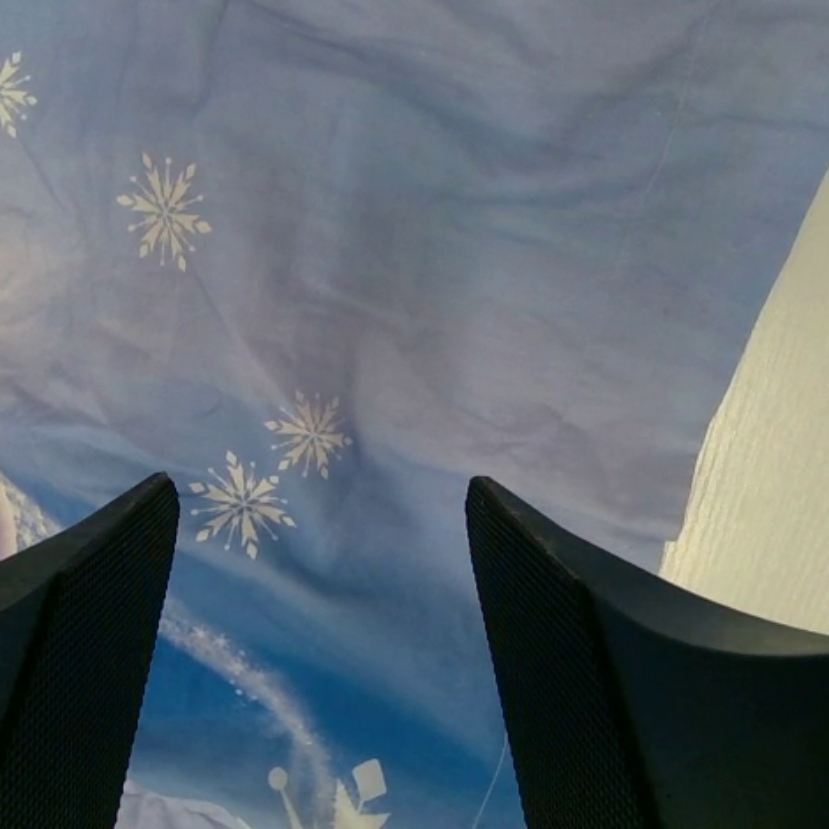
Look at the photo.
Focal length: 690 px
Question: Along the gripper's forward direction, how far do the fingertips have left to the blue cloth at (x=463, y=230)? (in millimetres) No need to be exact.
Answer: 121

Question: Which way is the blue cloth at (x=463, y=230) from the fingertips, left or right, and how far? (in millimetres) No need to be exact.
Answer: right 49

